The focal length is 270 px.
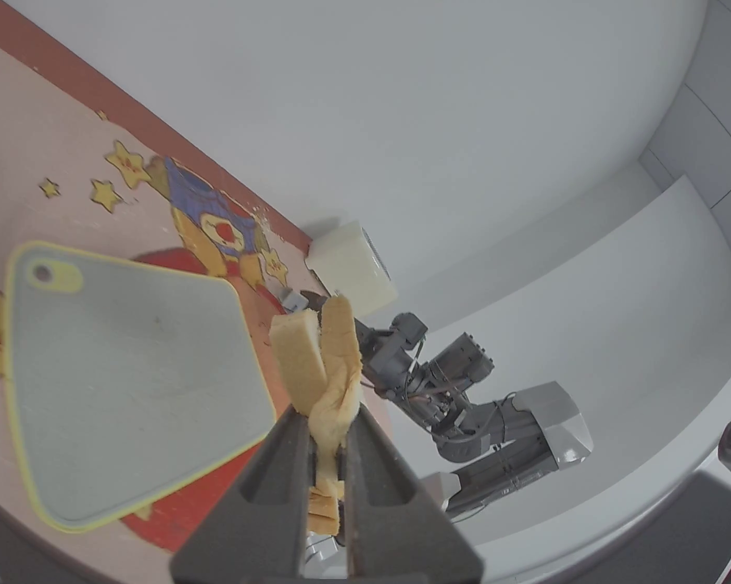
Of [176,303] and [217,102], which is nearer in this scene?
[176,303]

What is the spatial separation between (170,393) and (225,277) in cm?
18.2

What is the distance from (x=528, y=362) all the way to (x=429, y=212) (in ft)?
3.205

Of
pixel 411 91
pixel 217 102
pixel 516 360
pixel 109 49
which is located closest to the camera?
pixel 109 49

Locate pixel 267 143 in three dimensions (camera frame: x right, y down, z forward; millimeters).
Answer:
(-178, -279, 441)

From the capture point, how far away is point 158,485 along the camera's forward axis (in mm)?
142

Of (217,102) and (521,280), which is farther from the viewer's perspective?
(521,280)

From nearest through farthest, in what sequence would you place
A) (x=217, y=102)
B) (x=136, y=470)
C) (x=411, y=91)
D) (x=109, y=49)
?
(x=136, y=470) → (x=109, y=49) → (x=217, y=102) → (x=411, y=91)

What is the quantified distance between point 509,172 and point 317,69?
817 millimetres

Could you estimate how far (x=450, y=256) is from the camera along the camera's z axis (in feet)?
4.663

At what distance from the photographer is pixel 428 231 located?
104.8cm

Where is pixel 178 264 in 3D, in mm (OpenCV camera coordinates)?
(-208, -28, 257)

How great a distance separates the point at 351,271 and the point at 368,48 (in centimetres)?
48.1

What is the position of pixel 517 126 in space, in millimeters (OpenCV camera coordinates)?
(465, -470, 670)

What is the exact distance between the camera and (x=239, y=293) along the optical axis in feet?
1.147

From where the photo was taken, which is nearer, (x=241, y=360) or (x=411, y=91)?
(x=241, y=360)

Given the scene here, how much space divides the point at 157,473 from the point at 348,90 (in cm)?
57.9

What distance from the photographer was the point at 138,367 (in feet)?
0.557

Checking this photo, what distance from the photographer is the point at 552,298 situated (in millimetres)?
1318

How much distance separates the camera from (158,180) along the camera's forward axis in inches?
10.36

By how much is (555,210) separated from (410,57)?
60.01 inches

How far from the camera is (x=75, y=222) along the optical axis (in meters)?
0.145

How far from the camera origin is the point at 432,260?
53.43 inches
